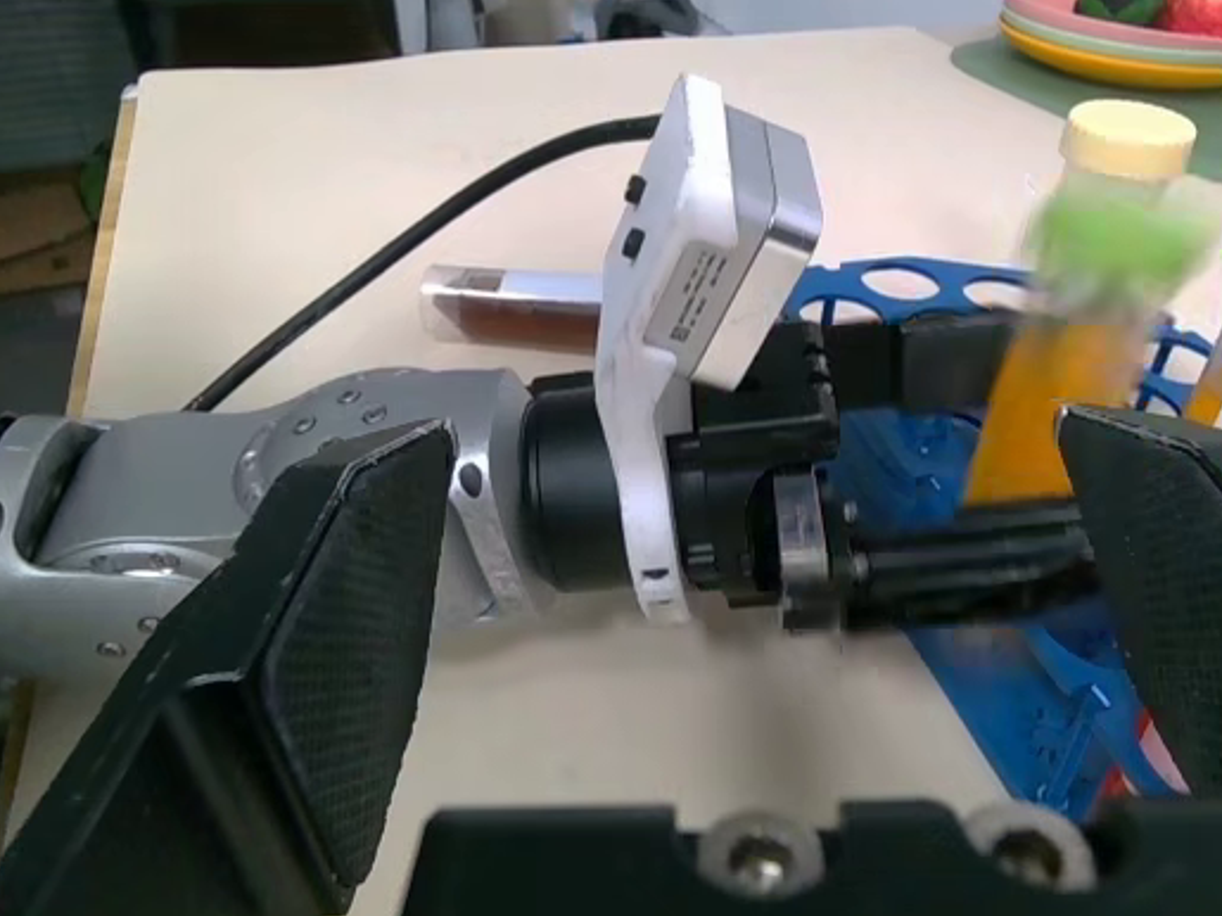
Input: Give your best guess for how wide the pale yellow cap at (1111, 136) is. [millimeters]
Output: 32 mm
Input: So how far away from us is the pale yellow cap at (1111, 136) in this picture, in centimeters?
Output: 25.4 cm
